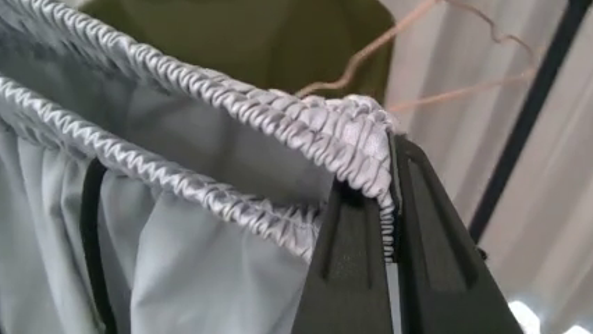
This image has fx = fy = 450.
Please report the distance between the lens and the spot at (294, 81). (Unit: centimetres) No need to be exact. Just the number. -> 59
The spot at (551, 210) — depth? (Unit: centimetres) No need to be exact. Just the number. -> 122
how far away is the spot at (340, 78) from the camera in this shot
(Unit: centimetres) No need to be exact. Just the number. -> 62
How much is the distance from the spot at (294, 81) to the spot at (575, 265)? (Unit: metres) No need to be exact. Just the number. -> 1.13
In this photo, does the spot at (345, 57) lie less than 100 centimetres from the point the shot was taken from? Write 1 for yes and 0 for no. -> 1
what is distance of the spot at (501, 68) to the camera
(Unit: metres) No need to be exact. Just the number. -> 1.07
